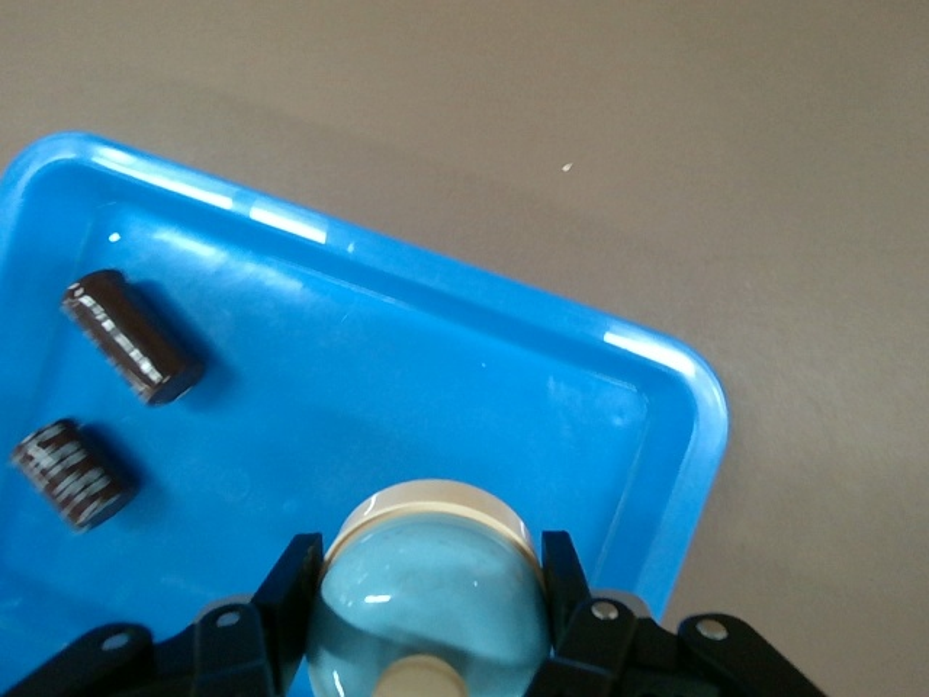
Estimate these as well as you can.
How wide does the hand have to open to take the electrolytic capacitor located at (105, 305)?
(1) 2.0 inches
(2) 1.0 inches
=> (2) 1.0 inches
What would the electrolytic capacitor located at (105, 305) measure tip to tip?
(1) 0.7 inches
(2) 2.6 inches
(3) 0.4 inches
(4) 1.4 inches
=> (2) 2.6 inches
